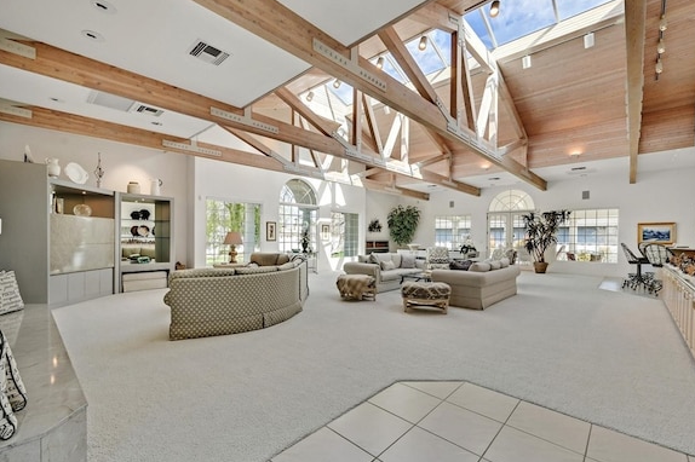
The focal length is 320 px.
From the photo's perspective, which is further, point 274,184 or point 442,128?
point 274,184

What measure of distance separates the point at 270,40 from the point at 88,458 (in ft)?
11.1

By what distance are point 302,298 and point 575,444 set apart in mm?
4381

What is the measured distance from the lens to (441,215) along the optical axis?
13893 millimetres

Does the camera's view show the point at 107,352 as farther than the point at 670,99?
No

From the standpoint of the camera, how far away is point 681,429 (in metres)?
2.05

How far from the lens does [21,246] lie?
14.8 feet

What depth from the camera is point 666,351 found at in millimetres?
3428

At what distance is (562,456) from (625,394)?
3.92ft

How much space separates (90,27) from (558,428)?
514 centimetres

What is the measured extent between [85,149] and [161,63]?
14.7 ft

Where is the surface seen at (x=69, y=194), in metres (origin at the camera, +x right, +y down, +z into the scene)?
(-5.47, -0.72, 6.16)

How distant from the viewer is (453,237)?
13520 mm

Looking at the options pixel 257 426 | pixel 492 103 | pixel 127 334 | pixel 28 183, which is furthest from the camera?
pixel 492 103

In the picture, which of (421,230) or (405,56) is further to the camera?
(421,230)

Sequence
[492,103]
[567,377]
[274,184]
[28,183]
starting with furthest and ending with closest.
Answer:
[274,184] → [492,103] → [28,183] → [567,377]

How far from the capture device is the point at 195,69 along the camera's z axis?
3920 millimetres

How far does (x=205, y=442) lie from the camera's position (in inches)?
72.6

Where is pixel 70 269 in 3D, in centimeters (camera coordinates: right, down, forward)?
(-484, 67, 545)

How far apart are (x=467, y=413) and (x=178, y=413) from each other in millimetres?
2002

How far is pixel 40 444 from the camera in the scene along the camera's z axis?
131 centimetres

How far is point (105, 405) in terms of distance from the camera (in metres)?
2.23

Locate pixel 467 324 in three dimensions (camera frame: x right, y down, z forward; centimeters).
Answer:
(166, 130, 441)
